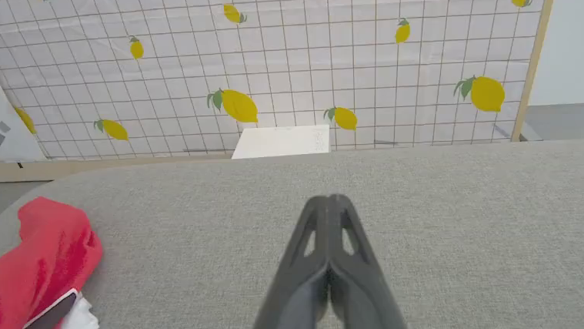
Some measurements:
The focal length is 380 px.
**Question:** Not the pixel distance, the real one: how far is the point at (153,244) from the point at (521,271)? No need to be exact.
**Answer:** 29 cm.

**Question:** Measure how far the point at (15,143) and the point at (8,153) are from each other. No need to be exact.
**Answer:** 5 cm.

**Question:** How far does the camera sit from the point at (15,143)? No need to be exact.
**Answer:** 108 cm.

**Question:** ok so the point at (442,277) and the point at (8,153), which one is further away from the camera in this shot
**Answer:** The point at (8,153).

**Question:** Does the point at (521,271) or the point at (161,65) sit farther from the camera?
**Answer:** The point at (161,65).

